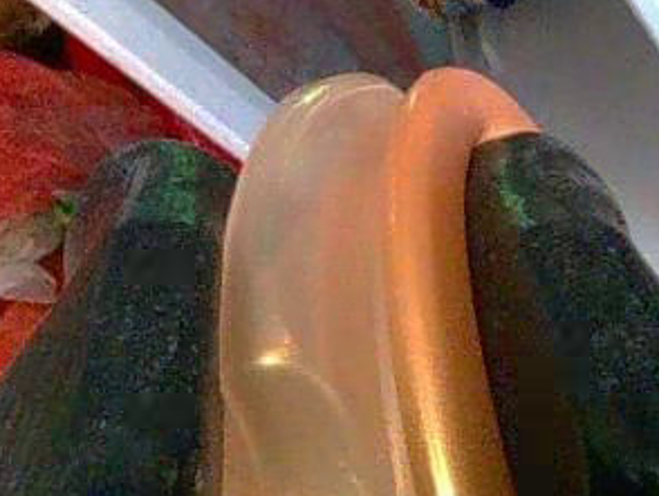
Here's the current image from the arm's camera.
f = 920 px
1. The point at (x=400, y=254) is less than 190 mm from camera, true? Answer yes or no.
Yes.
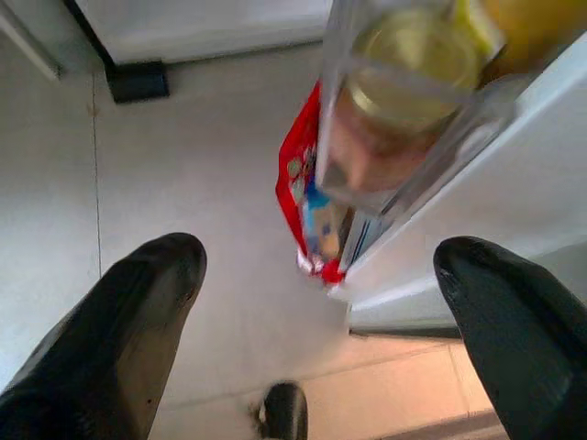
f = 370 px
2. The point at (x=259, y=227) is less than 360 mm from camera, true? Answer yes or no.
No.
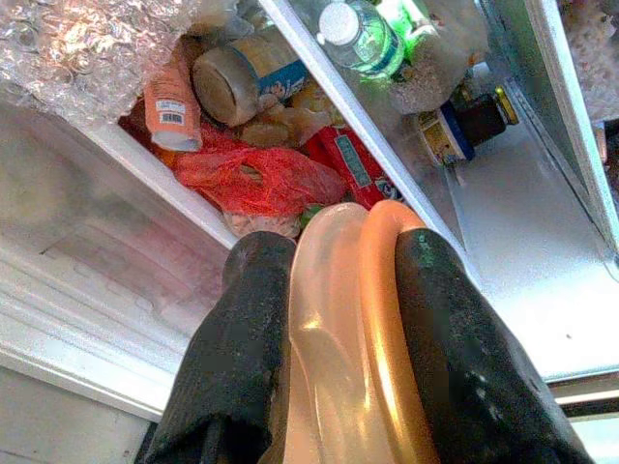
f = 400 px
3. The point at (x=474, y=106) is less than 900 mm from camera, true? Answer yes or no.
Yes.
